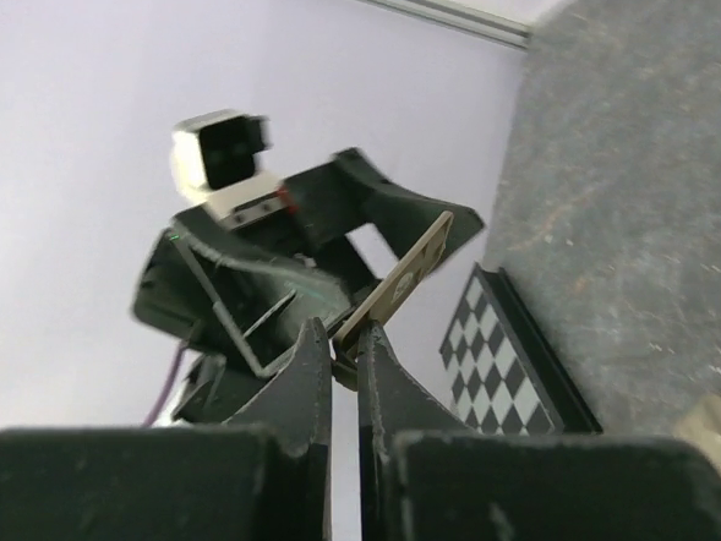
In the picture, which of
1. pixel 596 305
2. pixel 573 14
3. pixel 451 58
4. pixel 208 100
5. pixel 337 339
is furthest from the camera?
pixel 451 58

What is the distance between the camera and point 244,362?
38.6 centimetres

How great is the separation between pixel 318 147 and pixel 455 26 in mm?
297

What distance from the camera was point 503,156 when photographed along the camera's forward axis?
0.84 meters

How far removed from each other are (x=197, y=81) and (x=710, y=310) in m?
0.73

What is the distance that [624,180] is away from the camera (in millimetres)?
515

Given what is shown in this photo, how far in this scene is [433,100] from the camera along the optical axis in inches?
34.07

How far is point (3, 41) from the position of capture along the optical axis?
0.75m

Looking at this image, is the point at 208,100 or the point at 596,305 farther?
the point at 208,100

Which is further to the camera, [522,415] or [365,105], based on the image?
[365,105]

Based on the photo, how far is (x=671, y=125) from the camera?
0.47 m

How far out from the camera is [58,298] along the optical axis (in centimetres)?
78.9

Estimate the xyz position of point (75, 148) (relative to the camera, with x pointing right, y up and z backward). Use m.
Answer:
(-0.425, 0.182, -0.779)

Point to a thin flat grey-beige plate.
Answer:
[400,284]

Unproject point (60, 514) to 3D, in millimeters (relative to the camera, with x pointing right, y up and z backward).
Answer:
(-18, -14, -31)

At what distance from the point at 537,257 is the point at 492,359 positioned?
13.7 centimetres

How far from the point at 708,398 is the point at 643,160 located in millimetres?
238

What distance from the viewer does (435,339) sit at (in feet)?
2.91
